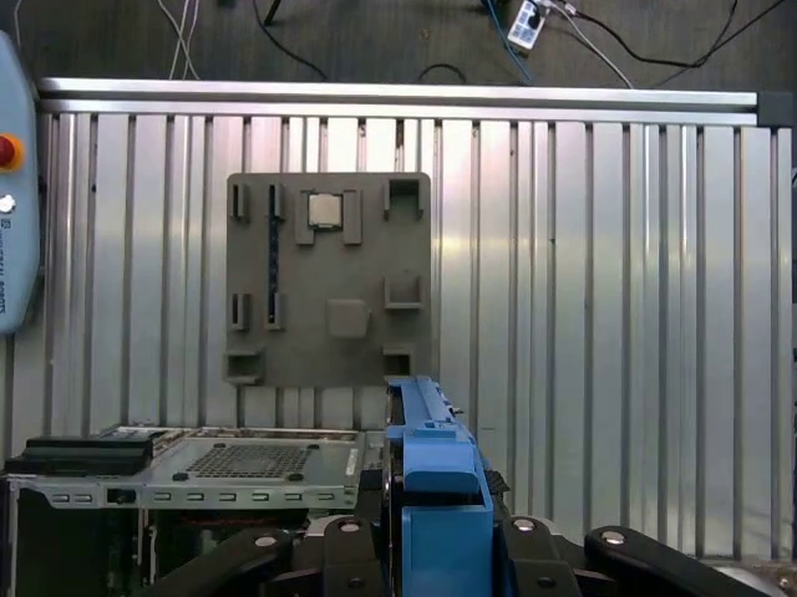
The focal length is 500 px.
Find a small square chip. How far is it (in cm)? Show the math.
Pixel: (326, 209)
Edge pixels: (325, 194), (325, 228)
Apparent span = 228 - 194 = 34 px
Physical span ≈ 3.4 cm
Distance from the camera = focal length · physical span / apparent span = 500 · 3.4 / 34 = 50.0 cm
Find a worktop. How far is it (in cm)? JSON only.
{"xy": [598, 312], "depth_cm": 51.4}
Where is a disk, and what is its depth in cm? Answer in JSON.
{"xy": [436, 499], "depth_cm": 11.9}
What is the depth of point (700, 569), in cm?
9.8
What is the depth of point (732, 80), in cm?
138.8
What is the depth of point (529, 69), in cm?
137.0
